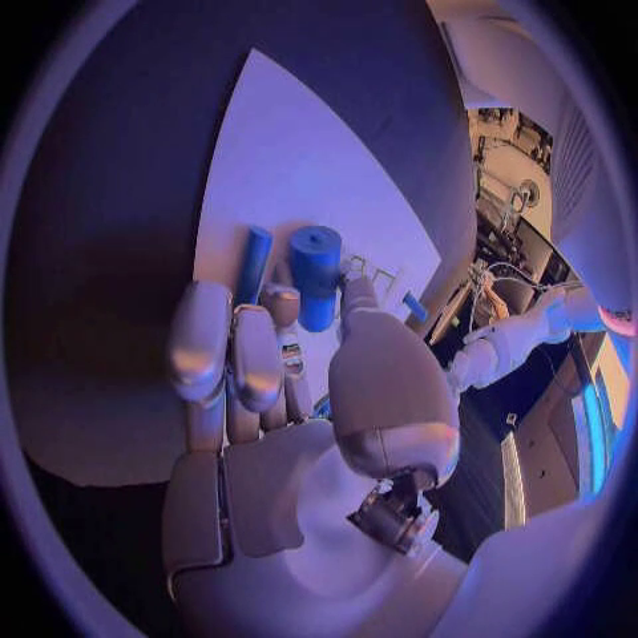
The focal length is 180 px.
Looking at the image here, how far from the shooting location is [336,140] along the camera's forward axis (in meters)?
0.10

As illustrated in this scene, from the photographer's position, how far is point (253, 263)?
100mm

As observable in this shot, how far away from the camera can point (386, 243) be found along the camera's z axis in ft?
0.60

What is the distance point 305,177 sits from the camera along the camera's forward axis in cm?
10.1

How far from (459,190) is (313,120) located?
0.29 metres

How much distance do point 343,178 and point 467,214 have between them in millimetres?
377

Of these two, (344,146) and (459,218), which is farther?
(459,218)

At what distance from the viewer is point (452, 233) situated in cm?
28.6

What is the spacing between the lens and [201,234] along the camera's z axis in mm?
86

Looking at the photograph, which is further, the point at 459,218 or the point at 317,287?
the point at 459,218

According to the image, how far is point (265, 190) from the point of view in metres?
0.09

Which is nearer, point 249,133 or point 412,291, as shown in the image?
point 249,133

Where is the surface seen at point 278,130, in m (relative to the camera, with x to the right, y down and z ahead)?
(-0.020, -0.083, 0.077)

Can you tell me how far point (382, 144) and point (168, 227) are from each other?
0.523 feet

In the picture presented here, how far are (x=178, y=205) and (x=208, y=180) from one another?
1.9cm

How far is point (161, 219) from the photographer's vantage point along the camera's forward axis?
0.07m

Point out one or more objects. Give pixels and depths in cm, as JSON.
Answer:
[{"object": "thinner blue pin", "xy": [253, 265], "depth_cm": 10.1}, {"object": "blue cylinder", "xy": [314, 273], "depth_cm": 11.7}]

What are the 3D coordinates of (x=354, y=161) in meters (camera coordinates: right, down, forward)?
(0.029, -0.093, 0.112)
